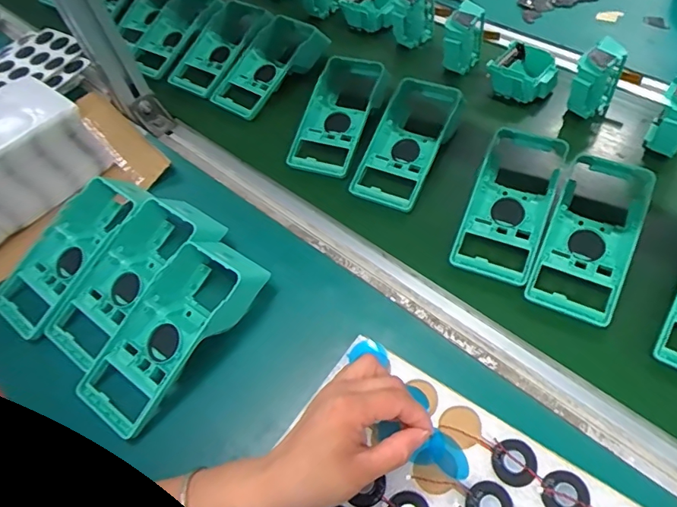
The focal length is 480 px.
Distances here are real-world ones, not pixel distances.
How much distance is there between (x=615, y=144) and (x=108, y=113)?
68.6 centimetres

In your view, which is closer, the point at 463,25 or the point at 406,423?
the point at 406,423

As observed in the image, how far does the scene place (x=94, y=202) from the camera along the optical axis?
0.58 metres

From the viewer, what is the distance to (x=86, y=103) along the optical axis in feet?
2.42

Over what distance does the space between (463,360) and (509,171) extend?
0.25m

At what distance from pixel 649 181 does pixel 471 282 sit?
8.19 inches

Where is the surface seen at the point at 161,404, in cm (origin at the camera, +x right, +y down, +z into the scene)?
(-15.9, 13.8, 45.3)

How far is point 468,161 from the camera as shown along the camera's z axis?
0.56 metres

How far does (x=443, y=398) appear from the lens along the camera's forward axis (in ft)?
1.34

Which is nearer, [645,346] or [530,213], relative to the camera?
[645,346]

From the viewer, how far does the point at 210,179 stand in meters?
0.64

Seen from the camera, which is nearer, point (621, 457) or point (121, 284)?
point (621, 457)

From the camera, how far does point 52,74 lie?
2.396ft

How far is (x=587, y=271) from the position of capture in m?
0.46

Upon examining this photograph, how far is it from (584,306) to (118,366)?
44.1cm

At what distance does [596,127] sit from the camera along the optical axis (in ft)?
2.05

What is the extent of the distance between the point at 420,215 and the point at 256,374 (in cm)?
25.1

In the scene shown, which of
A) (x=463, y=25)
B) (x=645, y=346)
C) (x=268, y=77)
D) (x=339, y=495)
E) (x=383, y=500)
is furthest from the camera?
(x=268, y=77)

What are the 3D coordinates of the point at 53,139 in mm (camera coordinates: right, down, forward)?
(-322, -130, 577)

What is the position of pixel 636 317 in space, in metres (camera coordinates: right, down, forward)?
(0.275, 0.059, 0.426)

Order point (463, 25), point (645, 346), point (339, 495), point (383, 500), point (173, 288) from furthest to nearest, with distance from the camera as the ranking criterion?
point (463, 25), point (173, 288), point (645, 346), point (383, 500), point (339, 495)

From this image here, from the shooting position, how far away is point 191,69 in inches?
30.34

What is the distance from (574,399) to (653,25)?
63.4 cm
